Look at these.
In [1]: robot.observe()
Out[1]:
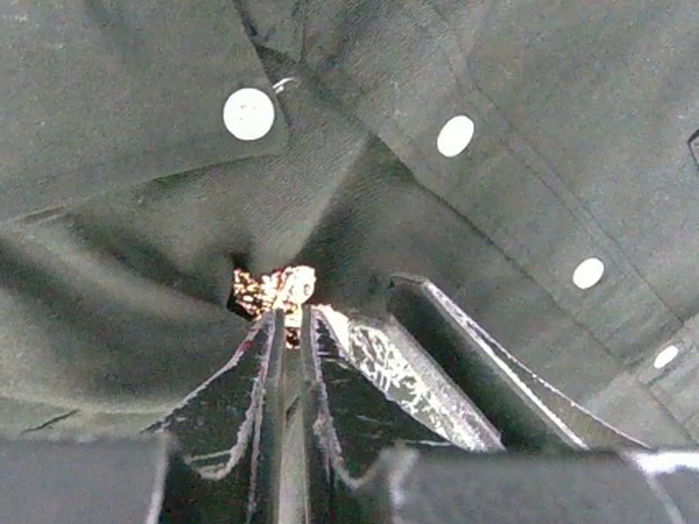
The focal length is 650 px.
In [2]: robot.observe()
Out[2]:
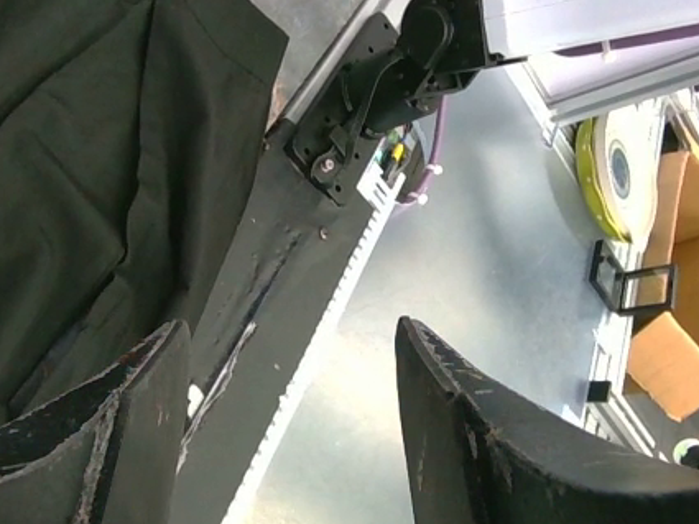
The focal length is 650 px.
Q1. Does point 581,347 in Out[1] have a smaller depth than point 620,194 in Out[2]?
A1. Yes

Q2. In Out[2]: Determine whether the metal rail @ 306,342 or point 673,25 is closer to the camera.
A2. Point 673,25

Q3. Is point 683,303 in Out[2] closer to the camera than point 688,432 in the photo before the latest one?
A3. No

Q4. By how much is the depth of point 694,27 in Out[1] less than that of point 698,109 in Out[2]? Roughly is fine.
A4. 1098 mm

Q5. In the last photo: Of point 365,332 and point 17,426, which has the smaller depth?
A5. Point 17,426

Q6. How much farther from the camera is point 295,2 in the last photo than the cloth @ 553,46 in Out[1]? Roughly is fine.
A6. 351 mm

